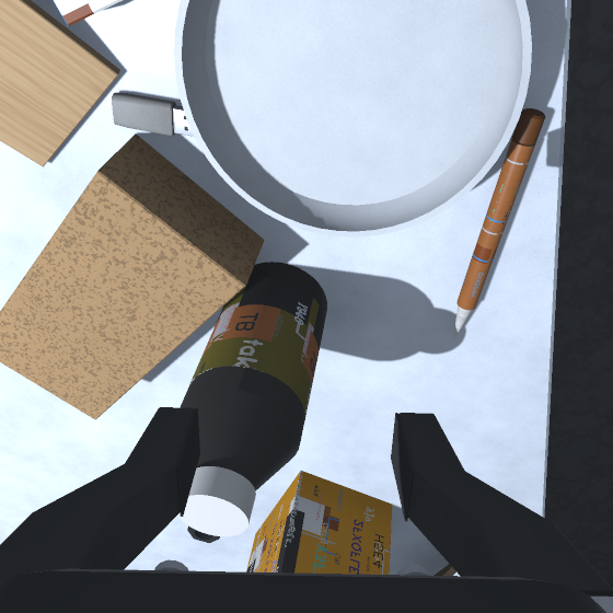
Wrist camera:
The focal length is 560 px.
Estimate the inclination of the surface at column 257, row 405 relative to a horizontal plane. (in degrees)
60°
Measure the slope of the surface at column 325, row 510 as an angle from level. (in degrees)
90°
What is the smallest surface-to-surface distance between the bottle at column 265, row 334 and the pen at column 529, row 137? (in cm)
7 cm
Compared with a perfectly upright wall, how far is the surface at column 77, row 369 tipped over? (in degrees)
90°
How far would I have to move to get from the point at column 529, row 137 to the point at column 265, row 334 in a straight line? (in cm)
14 cm
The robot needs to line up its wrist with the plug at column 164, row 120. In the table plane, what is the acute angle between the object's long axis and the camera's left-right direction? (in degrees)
7°
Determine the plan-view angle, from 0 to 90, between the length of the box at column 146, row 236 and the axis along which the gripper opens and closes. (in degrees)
50°
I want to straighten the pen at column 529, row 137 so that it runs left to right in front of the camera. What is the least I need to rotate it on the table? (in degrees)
85°
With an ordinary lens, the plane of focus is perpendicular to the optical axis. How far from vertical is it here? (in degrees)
50°
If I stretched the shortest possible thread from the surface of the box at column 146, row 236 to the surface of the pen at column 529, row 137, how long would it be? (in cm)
11 cm
